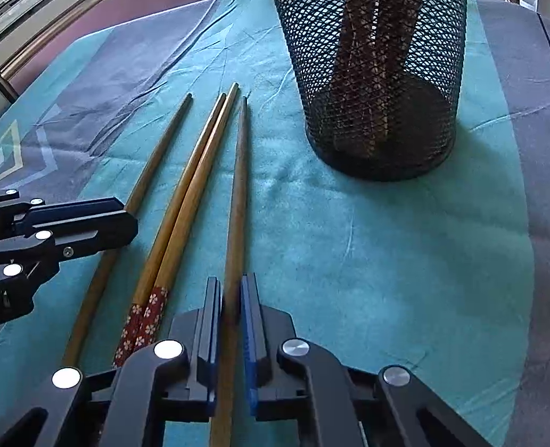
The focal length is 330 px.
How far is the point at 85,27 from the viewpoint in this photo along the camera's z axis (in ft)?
1.79

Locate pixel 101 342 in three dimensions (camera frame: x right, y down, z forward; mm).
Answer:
(-78, 57, 128)

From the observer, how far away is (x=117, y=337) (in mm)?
129

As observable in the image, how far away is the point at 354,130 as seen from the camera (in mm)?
129

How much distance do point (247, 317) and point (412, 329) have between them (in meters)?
0.06

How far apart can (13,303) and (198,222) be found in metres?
0.09

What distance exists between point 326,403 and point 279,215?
96mm

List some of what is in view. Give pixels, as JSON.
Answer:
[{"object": "black mesh holder", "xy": [374, 62]}]

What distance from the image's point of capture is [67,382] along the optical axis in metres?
0.06

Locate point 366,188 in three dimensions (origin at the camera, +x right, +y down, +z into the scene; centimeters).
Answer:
(4.2, -1.5, 14.3)

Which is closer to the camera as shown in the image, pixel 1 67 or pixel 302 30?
pixel 302 30

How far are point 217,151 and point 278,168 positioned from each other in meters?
0.04

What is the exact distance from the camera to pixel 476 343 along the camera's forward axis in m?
0.10

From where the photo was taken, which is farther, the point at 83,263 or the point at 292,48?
the point at 83,263

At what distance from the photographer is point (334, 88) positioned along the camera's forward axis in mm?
116

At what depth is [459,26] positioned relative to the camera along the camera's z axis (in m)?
0.09

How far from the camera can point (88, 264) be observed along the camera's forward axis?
15.5 centimetres

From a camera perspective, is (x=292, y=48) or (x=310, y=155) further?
(x=310, y=155)
